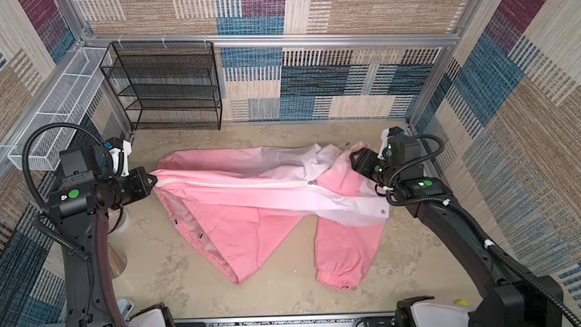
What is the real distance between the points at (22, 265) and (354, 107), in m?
1.177
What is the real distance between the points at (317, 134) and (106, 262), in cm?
89.8
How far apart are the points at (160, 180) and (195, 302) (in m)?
0.352
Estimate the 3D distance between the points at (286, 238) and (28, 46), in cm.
86.0
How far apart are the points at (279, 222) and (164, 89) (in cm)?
65.4
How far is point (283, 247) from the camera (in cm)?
89.6
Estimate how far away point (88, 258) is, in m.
0.426
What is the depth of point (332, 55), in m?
1.035
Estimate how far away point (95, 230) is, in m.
0.453
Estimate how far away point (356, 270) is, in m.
0.819
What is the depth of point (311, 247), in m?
0.892
